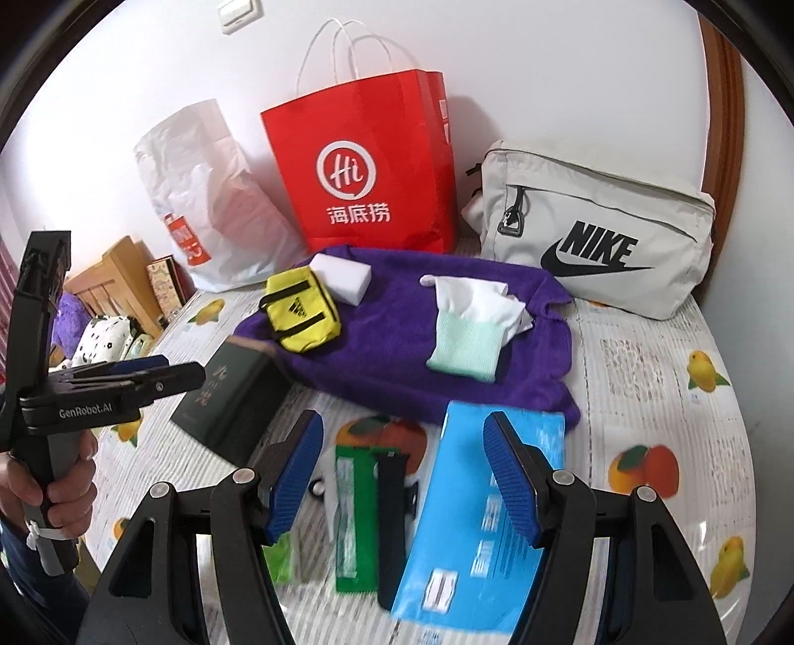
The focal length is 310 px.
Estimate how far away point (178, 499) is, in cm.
6.1
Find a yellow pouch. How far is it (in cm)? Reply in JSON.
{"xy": [301, 312], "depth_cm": 34.8}
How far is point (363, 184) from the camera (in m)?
0.356
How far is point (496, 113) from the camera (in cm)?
34.9
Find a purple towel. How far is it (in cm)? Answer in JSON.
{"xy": [376, 368], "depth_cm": 31.4}
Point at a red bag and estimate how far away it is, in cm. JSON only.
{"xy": [362, 151], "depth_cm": 32.1}
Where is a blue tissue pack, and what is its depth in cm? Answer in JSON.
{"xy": [470, 569], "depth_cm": 13.1}
